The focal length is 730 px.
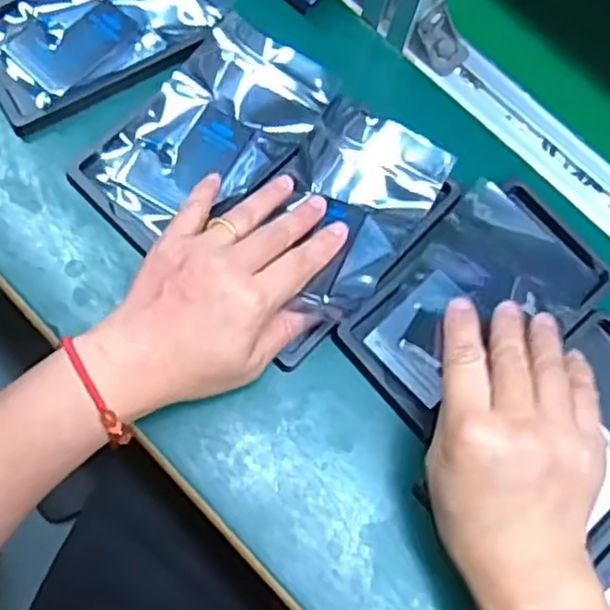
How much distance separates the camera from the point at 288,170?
0.45m

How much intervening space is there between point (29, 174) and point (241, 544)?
0.26m

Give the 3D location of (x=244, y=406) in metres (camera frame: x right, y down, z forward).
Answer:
(-0.035, 0.058, 0.420)

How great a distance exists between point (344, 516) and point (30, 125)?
30.4 cm

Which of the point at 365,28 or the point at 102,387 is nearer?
the point at 102,387

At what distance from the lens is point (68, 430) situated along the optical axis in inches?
14.52

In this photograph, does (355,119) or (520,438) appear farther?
(355,119)

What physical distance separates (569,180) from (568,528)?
0.24 metres

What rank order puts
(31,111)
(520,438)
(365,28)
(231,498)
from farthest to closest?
(365,28) → (31,111) → (231,498) → (520,438)

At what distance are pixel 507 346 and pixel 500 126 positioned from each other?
186 mm

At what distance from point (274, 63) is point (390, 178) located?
0.347 ft

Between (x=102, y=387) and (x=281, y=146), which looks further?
(x=281, y=146)

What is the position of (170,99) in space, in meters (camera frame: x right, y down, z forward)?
(-0.086, -0.132, 0.456)

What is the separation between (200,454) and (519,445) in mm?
173

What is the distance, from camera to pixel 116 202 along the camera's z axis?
0.44 meters

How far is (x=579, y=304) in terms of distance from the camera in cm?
44.8

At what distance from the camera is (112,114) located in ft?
1.50

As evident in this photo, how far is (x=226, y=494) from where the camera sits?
1.344 feet

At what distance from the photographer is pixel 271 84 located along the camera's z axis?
0.46 meters

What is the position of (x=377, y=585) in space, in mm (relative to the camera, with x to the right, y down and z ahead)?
(39, 152, 406)

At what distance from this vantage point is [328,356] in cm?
43.0

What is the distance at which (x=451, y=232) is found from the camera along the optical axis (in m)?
0.45

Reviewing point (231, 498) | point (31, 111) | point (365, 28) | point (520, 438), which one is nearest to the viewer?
point (520, 438)
